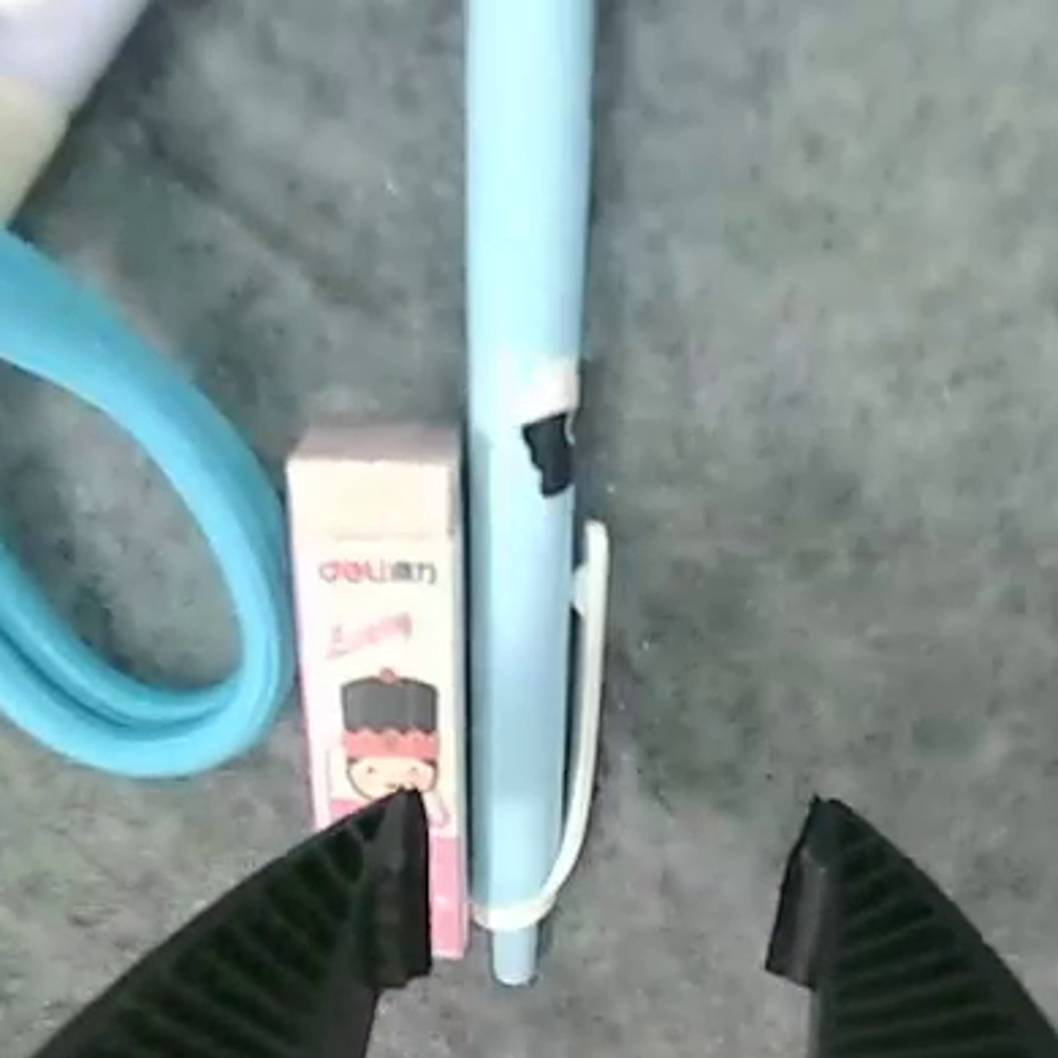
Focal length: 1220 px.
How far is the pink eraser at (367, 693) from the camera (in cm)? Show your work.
Physical span: about 1.7 cm
Edges: (301, 696), (461, 691)
Span in the image = sqrt((461 - 301)^2 + (696 - 691)^2) = 160 px
Distance = focal length * physical span / span in the image = 1220 * 1.7 / 160 = 13.0 cm
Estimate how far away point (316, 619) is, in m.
0.123
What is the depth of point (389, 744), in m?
0.128
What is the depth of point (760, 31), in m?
0.112
